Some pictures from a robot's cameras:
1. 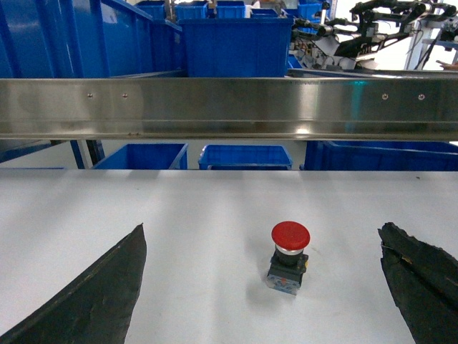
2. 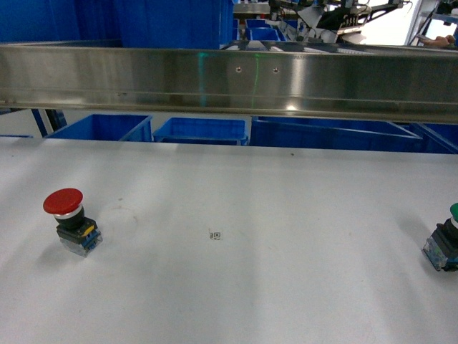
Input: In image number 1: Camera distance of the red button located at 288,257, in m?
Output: 0.287 meters
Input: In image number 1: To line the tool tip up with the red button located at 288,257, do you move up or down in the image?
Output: down
